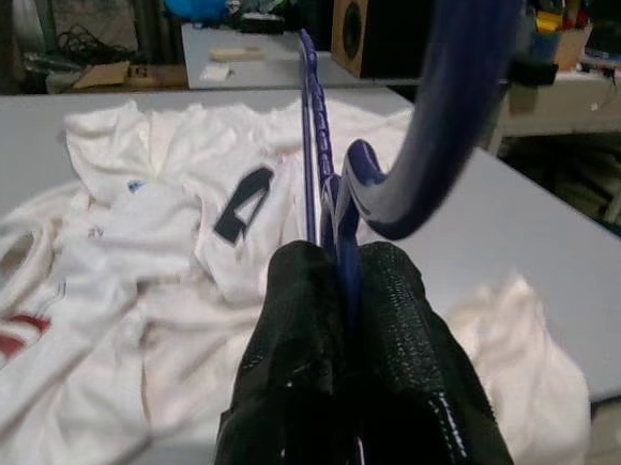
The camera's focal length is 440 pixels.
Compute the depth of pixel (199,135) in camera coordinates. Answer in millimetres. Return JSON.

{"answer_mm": 557}

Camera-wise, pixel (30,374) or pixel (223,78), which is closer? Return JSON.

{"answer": "pixel (30,374)"}

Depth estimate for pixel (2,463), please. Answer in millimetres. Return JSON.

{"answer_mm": 218}

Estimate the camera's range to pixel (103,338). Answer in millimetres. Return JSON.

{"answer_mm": 255}

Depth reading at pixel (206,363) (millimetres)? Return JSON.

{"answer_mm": 257}

